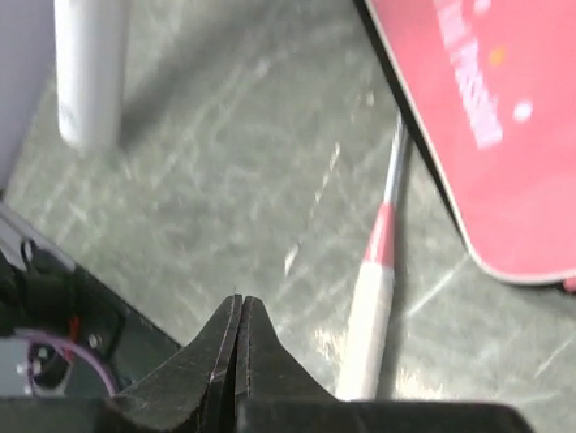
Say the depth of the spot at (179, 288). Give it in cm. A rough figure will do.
48cm
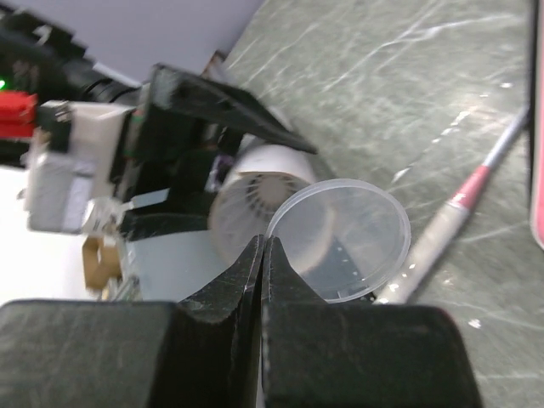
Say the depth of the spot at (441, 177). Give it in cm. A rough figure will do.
37cm
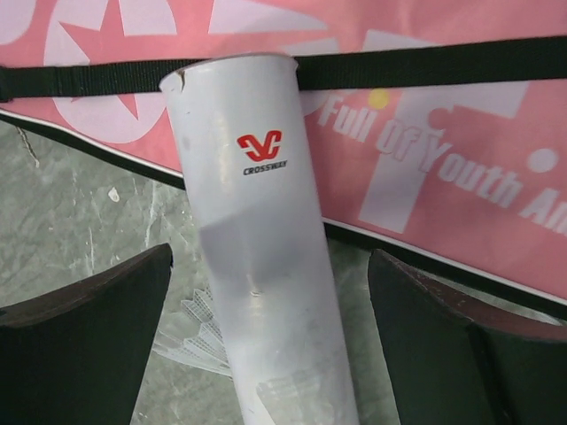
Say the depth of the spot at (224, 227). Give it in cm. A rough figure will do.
16cm
